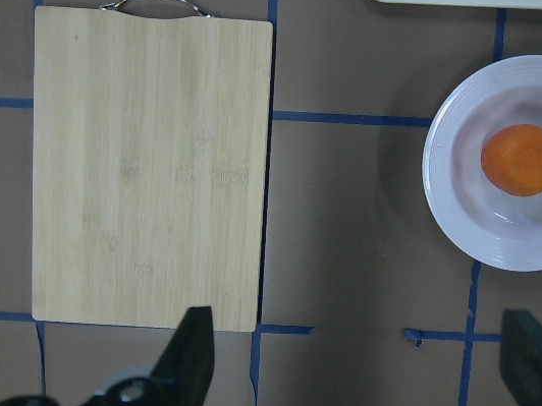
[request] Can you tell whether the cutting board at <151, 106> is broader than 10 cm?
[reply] yes
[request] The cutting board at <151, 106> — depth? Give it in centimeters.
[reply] approx. 49.0 cm
